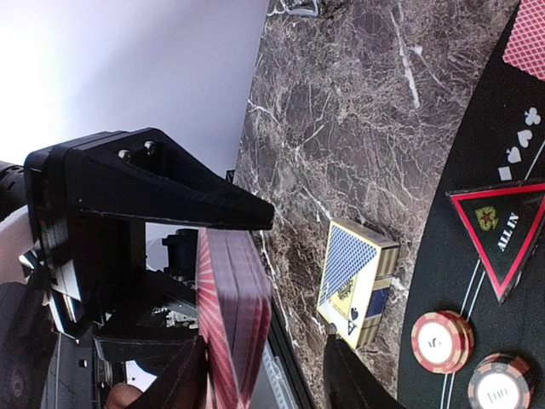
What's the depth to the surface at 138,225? About 6.0 inches.
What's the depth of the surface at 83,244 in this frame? Estimated at 4.2 inches.
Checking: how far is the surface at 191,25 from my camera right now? 17.4 inches.
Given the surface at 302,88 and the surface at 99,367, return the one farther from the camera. I'd go with the surface at 99,367.
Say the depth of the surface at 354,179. Roughly 9.4 inches from the viewpoint.
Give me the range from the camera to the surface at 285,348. It's 14.8 inches away.
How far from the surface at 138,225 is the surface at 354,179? They're about 6.9 inches apart.
